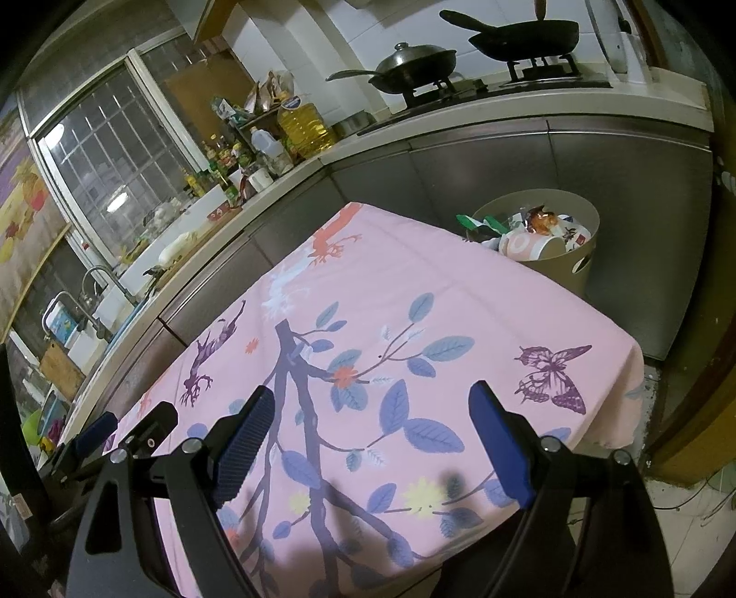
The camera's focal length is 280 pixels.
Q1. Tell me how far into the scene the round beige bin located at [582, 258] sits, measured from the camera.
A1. 28.5 centimetres

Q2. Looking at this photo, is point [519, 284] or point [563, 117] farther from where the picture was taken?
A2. point [563, 117]

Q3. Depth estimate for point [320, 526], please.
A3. 18.9 centimetres

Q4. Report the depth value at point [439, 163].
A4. 63.1 centimetres

